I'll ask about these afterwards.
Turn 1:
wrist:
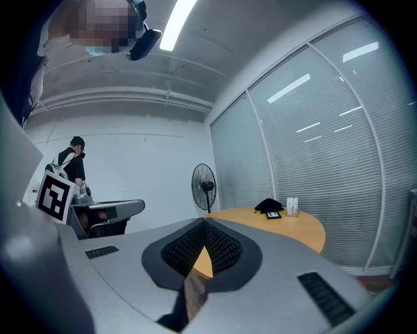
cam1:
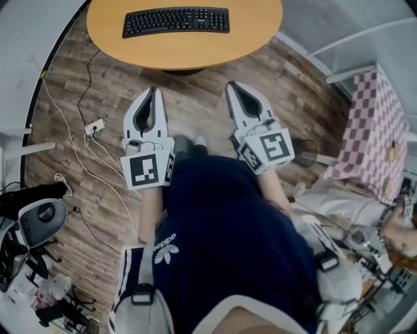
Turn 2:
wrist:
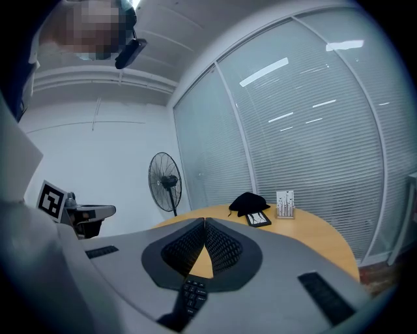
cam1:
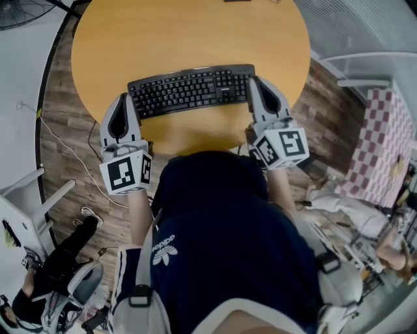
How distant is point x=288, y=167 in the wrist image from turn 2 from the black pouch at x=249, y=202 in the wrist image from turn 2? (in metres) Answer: 0.41
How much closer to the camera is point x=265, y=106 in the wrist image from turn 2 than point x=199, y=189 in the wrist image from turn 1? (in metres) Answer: 1.05
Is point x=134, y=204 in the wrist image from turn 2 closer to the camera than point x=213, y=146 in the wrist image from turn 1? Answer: Yes.
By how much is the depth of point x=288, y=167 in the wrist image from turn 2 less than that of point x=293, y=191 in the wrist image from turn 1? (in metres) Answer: 0.20
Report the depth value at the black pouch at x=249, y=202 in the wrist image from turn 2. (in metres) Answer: 0.64
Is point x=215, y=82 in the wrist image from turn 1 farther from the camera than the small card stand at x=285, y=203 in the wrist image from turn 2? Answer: Yes.
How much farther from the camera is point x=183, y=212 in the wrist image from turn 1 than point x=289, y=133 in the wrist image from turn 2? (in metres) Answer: 1.12
